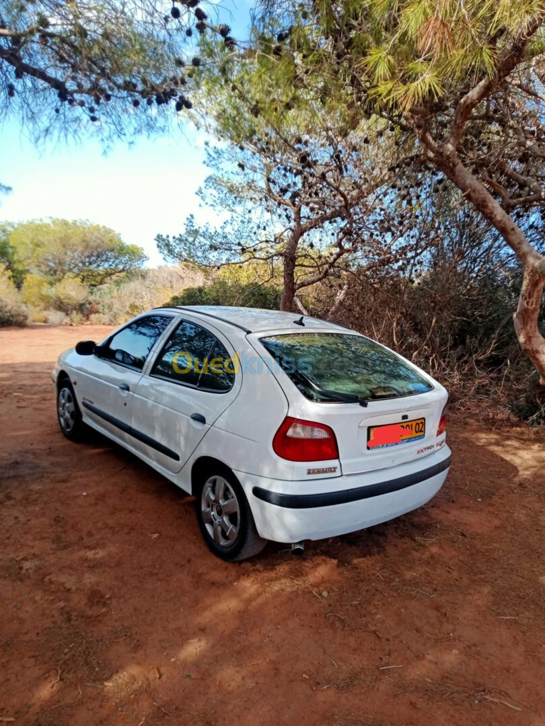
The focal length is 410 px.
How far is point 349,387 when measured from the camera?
257cm

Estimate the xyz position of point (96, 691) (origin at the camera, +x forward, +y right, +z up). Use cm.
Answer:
(179, -76, -142)

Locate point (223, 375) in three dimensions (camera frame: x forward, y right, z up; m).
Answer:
(2.72, -0.32, -0.08)

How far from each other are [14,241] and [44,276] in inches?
183

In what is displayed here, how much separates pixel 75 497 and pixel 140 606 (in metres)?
1.44

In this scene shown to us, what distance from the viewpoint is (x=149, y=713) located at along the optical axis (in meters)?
1.70

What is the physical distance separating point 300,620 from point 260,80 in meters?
5.09

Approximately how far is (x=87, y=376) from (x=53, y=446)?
103 centimetres

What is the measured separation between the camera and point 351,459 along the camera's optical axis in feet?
7.75

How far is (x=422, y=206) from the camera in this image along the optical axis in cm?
709

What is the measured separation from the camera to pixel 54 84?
12.6ft

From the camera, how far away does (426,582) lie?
8.43 feet

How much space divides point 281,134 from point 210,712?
21.8ft

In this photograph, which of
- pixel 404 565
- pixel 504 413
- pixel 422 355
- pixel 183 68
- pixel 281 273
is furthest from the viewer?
pixel 281 273

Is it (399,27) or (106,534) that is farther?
(399,27)

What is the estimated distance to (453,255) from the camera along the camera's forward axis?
691 cm

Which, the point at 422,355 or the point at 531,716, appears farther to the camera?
the point at 422,355

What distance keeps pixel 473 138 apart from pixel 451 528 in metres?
5.59

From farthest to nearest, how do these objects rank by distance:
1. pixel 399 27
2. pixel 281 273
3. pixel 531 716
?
pixel 281 273 → pixel 399 27 → pixel 531 716

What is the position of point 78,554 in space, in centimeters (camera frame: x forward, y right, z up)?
(268, -126, -125)

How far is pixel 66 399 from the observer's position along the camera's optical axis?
4.57 m

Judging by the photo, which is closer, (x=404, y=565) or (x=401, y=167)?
(x=404, y=565)

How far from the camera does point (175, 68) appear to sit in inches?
166
